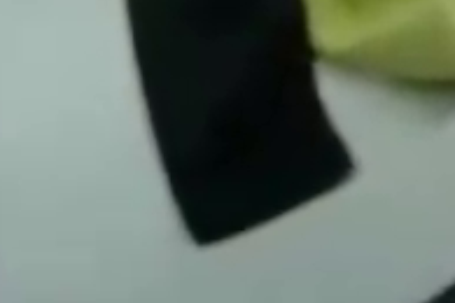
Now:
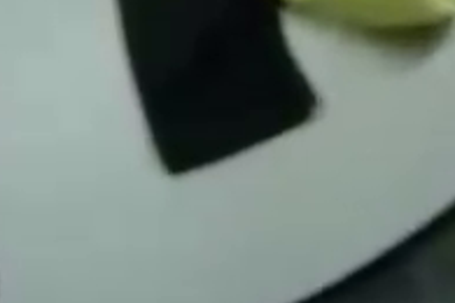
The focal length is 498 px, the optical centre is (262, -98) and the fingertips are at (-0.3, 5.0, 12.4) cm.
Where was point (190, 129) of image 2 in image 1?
[216, 195]
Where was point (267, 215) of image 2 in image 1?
[296, 282]
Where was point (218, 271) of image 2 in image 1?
out of view
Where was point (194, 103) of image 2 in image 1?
[220, 166]
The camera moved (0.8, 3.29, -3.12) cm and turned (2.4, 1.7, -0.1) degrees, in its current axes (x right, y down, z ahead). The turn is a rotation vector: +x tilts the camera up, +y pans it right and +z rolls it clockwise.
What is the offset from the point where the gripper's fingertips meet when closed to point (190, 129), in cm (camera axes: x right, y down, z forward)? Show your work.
Match in image 1: (216, 195)
Lens distortion: too large to triangulate
Estimated depth ≈ 22.9 cm
Right of the camera ≈ -3.6 cm
Down from the camera ≈ 11.4 cm
Offset = (right, down, depth) - fingertips = (-3.6, 11.4, 22.9) - (-0.3, 5.0, 12.4) = (-3.3, 6.4, 10.5) cm
Between the fingers? no
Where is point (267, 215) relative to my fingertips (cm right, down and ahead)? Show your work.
Match in image 1: (296, 282)
Lens distortion: too large to triangulate
Estimated depth ≈ 20.4 cm
Right of the camera ≈ 0.2 cm
Down from the camera ≈ 15.0 cm
Offset = (right, down, depth) - fingertips = (0.2, 15.0, 20.4) - (-0.3, 5.0, 12.4) = (0.5, 10.0, 8.0) cm
Between the fingers? no
